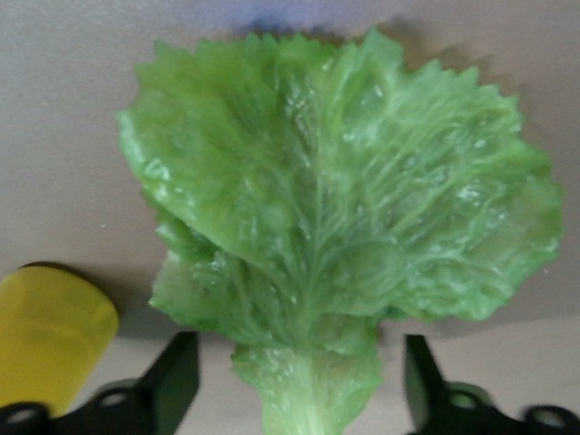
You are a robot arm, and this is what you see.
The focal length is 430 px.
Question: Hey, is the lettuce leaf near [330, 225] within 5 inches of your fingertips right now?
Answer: yep

